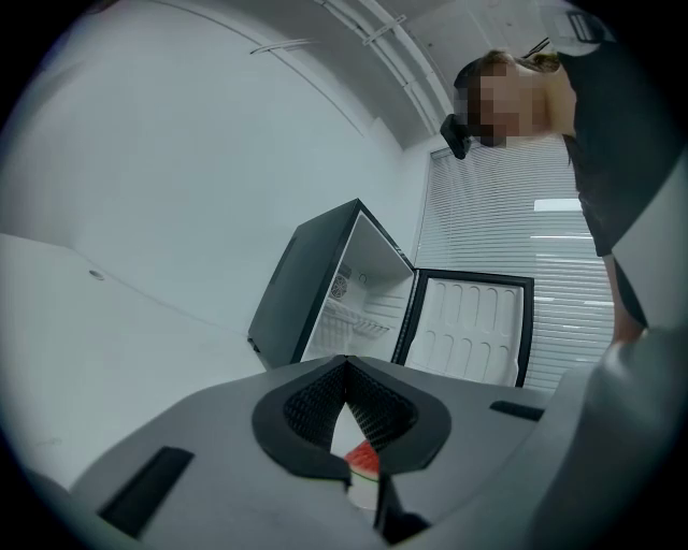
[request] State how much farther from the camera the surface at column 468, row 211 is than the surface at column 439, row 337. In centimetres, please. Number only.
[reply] 20.4
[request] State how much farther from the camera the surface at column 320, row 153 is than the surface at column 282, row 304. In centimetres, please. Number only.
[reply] 30.7
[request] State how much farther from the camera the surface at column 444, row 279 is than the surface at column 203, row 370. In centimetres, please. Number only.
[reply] 32.3
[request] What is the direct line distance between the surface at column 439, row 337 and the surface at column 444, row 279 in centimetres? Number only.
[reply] 21.3
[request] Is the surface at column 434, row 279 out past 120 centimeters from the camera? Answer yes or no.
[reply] no
